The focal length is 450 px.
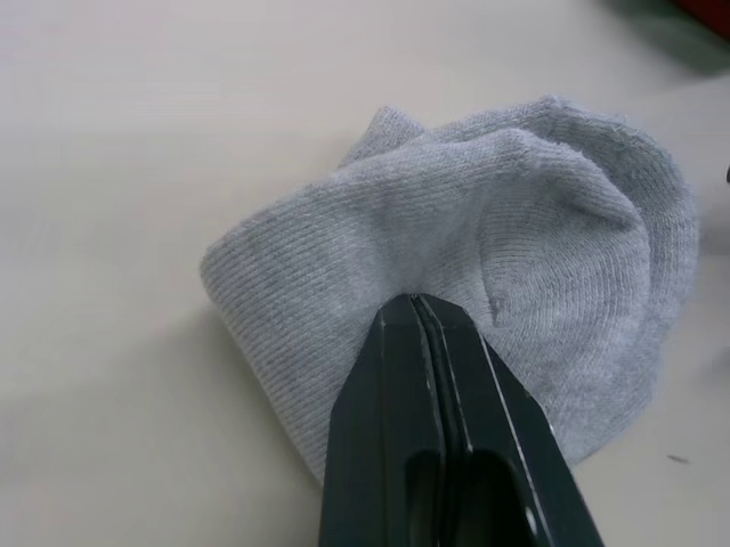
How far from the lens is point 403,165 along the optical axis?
8.5 centimetres

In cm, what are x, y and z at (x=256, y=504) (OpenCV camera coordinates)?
(-1.9, 4.2, 8.1)

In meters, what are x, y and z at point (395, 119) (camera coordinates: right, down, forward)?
(0.008, -0.037, 0.107)

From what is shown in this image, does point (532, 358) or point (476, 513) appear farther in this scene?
point (532, 358)

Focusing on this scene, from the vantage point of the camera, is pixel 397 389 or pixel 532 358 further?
pixel 532 358

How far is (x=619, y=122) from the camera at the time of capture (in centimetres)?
10.4

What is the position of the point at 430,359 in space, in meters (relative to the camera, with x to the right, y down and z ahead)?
(0.010, 0.013, 0.069)

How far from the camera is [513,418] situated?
61mm

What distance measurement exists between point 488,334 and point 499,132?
0.140 ft

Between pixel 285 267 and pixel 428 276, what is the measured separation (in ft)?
0.10

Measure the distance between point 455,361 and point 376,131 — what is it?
0.06 meters

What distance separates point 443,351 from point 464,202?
0.04 meters

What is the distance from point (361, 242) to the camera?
0.09m

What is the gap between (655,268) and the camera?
10.1cm

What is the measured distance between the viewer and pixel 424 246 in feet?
0.30

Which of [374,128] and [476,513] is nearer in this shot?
[476,513]

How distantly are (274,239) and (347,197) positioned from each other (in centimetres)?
1.6

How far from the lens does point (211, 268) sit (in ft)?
0.26

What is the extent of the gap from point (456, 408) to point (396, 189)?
4.2 centimetres

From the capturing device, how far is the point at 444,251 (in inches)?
3.76

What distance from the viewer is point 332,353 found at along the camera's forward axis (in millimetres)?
81
